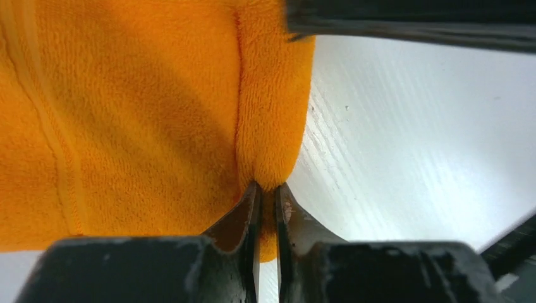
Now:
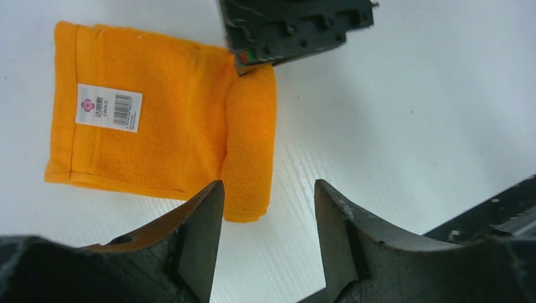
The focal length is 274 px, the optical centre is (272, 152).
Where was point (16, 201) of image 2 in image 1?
out of view
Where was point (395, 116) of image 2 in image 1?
[476, 103]
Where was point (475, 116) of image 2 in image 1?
out of view
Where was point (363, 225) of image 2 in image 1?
on the gripper
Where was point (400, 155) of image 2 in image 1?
[476, 155]
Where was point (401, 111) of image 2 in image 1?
[483, 94]
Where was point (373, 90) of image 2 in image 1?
[449, 71]
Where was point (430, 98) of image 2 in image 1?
[523, 66]
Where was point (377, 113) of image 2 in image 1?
[452, 105]
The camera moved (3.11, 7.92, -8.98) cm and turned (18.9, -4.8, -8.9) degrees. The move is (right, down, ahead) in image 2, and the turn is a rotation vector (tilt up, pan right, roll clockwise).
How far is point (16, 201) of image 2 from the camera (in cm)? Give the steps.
Same point in image 1: out of view, so can't triangulate
Estimated depth ≈ 21.2 cm
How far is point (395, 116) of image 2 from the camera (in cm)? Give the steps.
Same point in image 1: (476, 103)
Lens distortion: small
Corrected for the turn = (476, 103) rotated by (-18.9, 4.8, 8.9) degrees = (516, 231)
Disparity in x = 516 - 395 = 121 px
Pixels from centre = 516 - 272 = 244 px
Depth = (focal length × move right - pixels from centre × move ahead) / disparity = (274 × 3.11 - 244 × (-8.98)) / 121 = (852.14 - (-2191.12)) / 121 = 3043.26 / 121 = 25.2 cm
